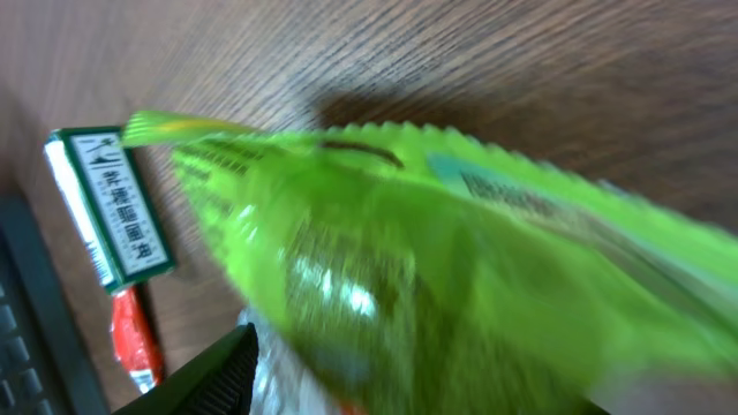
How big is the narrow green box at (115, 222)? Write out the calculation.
Actual size ≈ 9.2 cm
Edges: (78, 128), (139, 281)
Size in pixels = √((139 − 78)² + (281 − 128)²) = 165 px
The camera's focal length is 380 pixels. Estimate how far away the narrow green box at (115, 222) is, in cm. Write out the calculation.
Depth = focal length × actual size ÷ size in pixels = 380 × 9.2 ÷ 165 = 21.2 cm
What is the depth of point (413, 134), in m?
0.11
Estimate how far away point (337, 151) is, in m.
0.12
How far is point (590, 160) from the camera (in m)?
0.08
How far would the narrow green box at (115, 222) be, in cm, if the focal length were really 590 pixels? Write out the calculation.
Depth = focal length × actual size ÷ size in pixels = 590 × 9.2 ÷ 165 = 32.9 cm
